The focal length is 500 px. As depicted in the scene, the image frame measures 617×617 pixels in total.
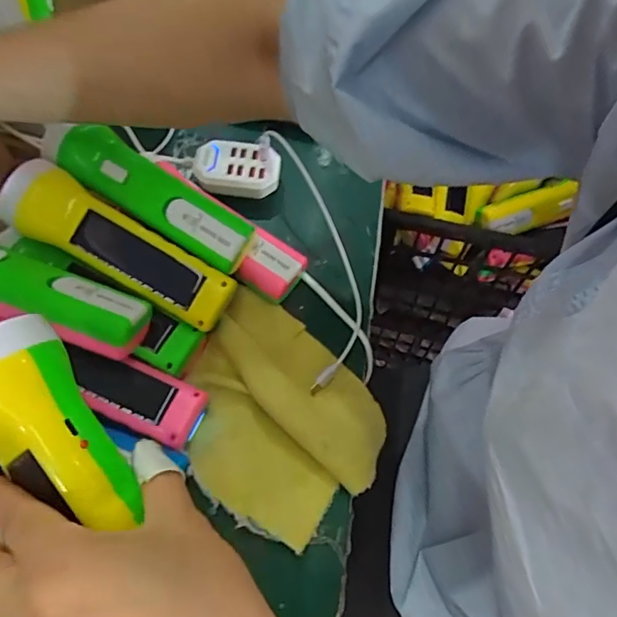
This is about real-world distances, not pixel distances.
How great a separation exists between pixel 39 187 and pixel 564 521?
35.8 cm

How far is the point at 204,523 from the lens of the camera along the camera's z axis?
19.9cm

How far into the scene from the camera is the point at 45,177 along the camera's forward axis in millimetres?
336

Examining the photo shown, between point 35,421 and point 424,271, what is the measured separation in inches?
20.73

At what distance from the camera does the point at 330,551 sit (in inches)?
12.61

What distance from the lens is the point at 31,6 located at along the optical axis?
20.74 inches

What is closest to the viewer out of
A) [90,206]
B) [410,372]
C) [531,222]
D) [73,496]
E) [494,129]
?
[73,496]

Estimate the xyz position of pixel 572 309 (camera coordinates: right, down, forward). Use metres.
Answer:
(0.129, 0.001, 0.244)

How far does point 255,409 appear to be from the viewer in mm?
355

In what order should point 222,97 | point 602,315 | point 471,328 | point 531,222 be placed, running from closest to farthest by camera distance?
point 602,315 → point 222,97 → point 471,328 → point 531,222

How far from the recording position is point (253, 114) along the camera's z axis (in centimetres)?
31.7

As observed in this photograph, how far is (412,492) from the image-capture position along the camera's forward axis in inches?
17.65

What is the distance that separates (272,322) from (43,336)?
198 millimetres

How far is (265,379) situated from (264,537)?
0.10 m

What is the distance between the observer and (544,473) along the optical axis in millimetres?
215

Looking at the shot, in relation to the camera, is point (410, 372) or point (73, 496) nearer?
point (73, 496)

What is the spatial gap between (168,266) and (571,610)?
0.29 metres

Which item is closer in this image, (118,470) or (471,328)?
(118,470)

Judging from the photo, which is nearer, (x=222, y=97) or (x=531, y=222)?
(x=222, y=97)

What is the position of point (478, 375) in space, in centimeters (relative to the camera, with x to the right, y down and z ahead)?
(13.1, 5.1, 38.2)

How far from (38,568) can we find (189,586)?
0.05 metres

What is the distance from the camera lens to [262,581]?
31.0cm

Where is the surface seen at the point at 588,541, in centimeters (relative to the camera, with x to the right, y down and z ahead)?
(11.1, 9.2, 19.6)
